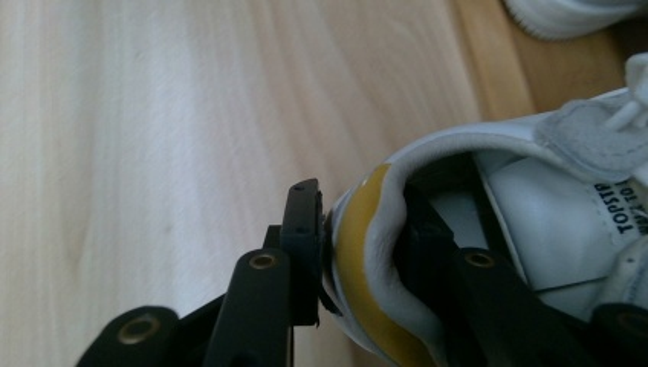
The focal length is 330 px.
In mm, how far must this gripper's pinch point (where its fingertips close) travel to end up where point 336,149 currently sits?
47

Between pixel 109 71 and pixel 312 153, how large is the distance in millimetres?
101

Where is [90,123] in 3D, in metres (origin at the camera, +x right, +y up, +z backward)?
(-0.104, 0.027, -0.147)

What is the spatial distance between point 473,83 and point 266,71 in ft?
0.336

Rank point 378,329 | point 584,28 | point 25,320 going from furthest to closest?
1. point 584,28
2. point 25,320
3. point 378,329

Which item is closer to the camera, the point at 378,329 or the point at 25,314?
the point at 378,329

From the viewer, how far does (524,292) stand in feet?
0.192

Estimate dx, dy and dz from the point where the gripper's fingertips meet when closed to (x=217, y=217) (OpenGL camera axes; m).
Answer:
(-0.055, -0.009, -0.032)

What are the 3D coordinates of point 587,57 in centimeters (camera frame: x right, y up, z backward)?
(13.8, 6.6, -17.2)

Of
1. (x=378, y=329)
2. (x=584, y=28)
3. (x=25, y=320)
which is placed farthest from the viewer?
(x=584, y=28)

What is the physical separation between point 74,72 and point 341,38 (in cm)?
12.6

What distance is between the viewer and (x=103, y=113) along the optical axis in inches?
5.84

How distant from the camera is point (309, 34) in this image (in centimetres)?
16.5

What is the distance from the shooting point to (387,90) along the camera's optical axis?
0.534 feet

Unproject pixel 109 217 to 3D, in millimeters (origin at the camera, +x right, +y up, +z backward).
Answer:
(-91, -15, -141)

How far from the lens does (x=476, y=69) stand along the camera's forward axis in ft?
0.550

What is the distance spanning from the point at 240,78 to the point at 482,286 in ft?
0.447

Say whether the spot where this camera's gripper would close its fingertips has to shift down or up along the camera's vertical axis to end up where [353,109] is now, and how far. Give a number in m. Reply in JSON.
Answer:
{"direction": "up", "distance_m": 0.042}

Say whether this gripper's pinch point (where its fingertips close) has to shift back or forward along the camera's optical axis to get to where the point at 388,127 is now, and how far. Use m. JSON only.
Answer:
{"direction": "forward", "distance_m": 0.046}

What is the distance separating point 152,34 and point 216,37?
30mm

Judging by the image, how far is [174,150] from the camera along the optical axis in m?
0.148

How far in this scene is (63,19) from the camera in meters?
0.155

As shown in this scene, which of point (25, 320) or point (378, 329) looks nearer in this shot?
point (378, 329)

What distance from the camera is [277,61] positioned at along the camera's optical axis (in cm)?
16.0

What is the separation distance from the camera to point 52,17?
0.154 metres

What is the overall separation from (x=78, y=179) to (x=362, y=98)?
0.132 m

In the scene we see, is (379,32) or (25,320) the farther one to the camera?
(379,32)
